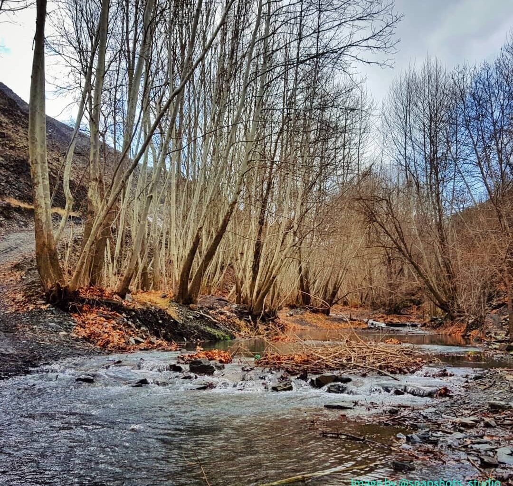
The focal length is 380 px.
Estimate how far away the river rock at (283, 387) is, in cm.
507.8
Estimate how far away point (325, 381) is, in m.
5.324
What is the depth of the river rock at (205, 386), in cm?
500.4
